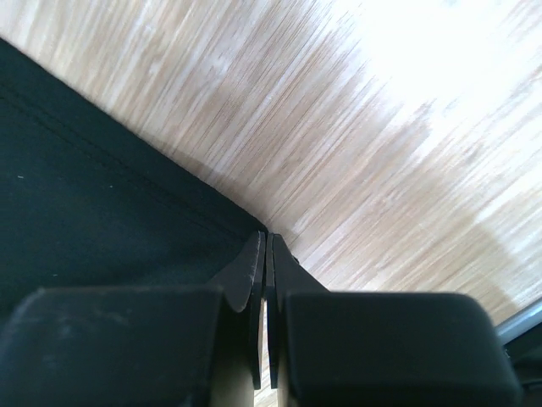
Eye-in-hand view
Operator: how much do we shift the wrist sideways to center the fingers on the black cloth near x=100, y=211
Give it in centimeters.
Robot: 7.9 cm left, roughly.
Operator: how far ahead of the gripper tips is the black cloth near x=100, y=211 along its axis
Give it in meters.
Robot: Still 0.016 m.
